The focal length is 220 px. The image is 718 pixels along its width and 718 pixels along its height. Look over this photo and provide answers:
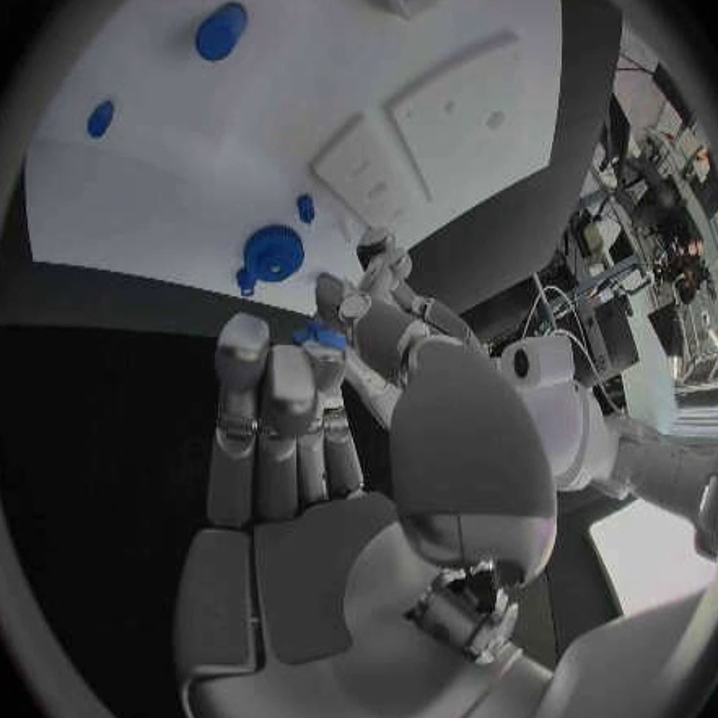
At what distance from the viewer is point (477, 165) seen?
0.561 ft

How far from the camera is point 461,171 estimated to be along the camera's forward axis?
0.177m

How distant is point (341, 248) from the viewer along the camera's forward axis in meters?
0.238

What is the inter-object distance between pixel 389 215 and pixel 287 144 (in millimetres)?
119

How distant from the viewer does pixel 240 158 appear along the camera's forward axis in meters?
0.115

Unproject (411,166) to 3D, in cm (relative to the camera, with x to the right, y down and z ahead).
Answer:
(4.5, -13.7, 16.4)

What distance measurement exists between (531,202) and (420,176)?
20.9 centimetres

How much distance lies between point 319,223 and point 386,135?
9.2cm

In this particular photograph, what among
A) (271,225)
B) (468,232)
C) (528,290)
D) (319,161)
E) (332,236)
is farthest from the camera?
(528,290)

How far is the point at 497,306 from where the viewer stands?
1.208 metres

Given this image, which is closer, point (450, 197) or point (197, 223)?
point (197, 223)

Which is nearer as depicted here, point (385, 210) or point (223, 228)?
point (223, 228)

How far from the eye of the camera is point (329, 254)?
0.243 meters

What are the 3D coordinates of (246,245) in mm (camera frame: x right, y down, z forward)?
(-106, -86, 182)

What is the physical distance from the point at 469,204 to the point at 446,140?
100 millimetres

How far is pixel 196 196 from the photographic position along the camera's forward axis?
12.2 centimetres

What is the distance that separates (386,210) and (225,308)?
223 millimetres

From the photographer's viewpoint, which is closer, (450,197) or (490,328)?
(450,197)

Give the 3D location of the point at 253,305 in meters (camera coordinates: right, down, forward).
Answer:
(-0.143, -0.059, 0.276)

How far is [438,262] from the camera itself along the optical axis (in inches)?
13.27

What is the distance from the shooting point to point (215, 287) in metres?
0.213

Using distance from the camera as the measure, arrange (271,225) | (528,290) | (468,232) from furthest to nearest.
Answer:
1. (528,290)
2. (468,232)
3. (271,225)

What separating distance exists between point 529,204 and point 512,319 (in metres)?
1.207
